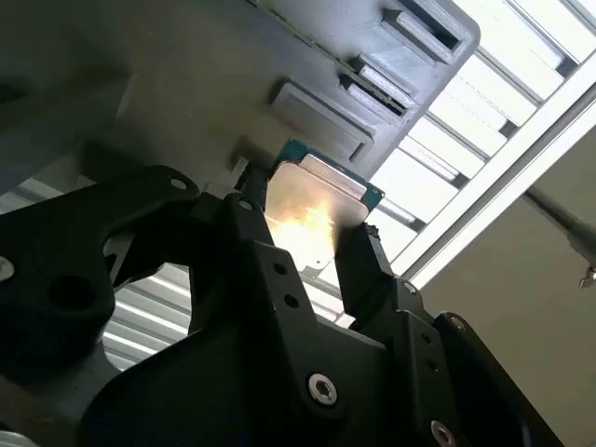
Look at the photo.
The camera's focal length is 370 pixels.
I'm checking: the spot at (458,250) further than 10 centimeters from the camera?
Yes.

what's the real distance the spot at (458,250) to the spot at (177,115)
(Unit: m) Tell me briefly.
distance from the spot at (458,250) to the spot at (177,115) is roughly 0.207 meters

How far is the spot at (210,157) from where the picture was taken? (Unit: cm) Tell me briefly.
The spot at (210,157) sits 21.8 centimeters from the camera.

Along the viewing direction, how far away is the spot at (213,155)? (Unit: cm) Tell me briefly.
From where the picture was taken, the spot at (213,155) is about 21.7 centimeters away.

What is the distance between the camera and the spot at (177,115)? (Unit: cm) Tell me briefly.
The spot at (177,115) sits 20.5 centimeters from the camera.

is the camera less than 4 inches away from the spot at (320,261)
No.

